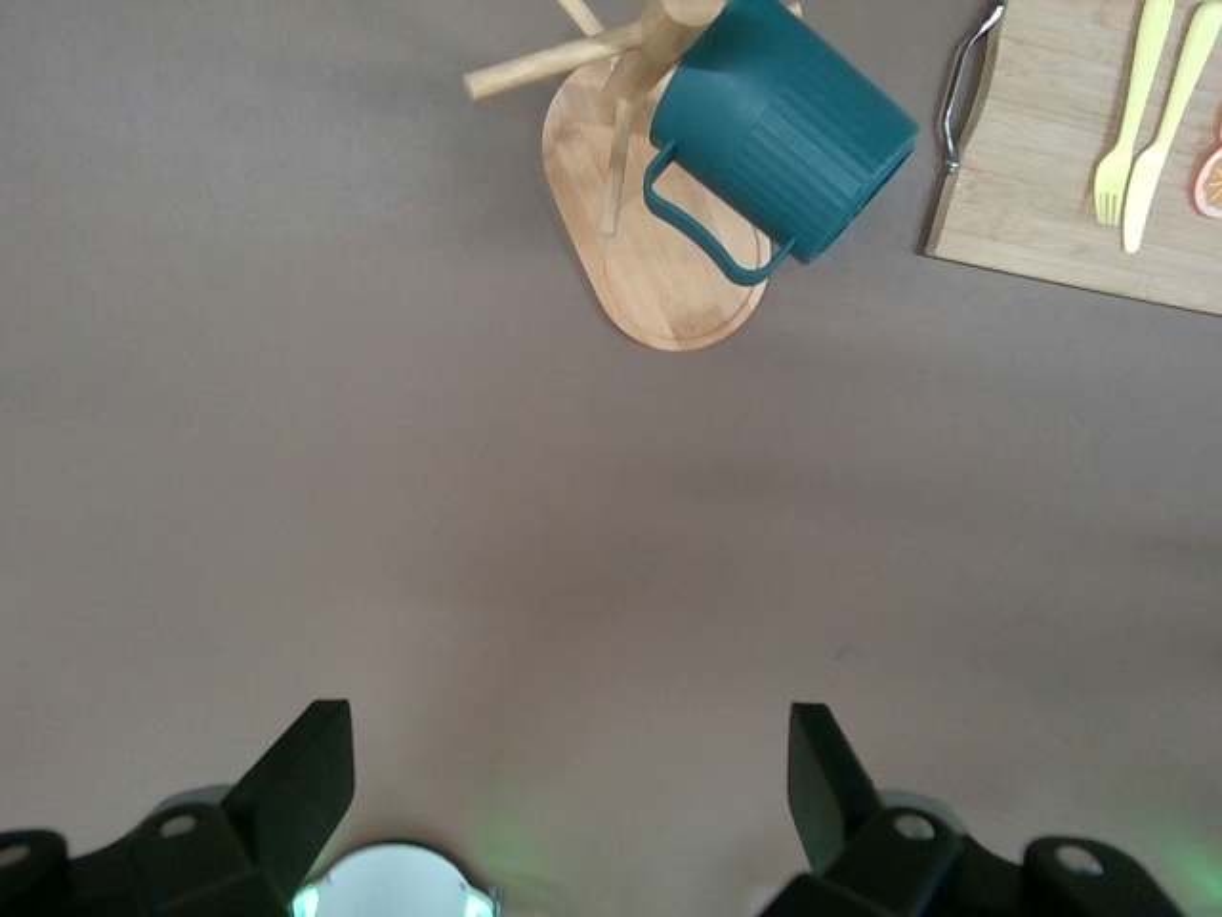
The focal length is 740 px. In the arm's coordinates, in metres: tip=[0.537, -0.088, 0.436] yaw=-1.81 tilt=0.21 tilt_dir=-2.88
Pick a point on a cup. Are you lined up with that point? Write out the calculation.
Cup: pixel (783, 125)
Where the gripper would land: (546, 398)
Gap right in the picture ≈ 0.101 m
Gap up in the picture ≈ 0.156 m
Picture right, in the arm's axes = (cos(yaw), sin(yaw)) = (cos(-1.81), sin(-1.81)) = (-0.237, -0.972)
Picture up, in the arm's axes = (-sin(yaw), cos(yaw)) = (0.972, -0.237)
Move = gap right * picture right + gap up * picture up = 0.101 * (-0.237, -0.972) + 0.156 * (0.972, -0.237) = (0.128, -0.135) m
New position = tip + move = (0.537, -0.088) + (0.128, -0.135) = (0.665, -0.223) m
Length of the move = sqrt(0.128^2 + (-0.135)^2) = 0.186 m
Lined up (within 0.02 m)? 0.186 >= 0.02, so no
